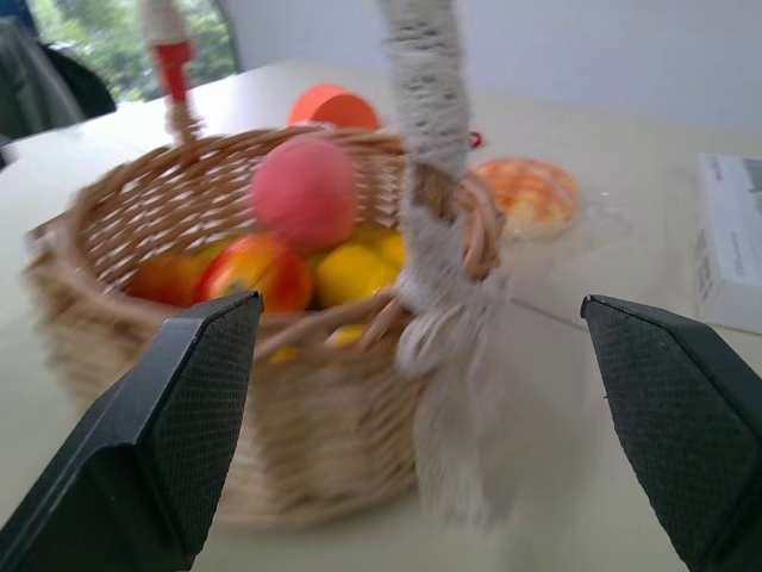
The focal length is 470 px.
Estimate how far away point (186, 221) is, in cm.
27.4
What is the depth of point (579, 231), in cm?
35.9
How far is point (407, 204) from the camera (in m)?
0.125
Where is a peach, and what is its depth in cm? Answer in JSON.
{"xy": [306, 191], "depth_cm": 24.7}
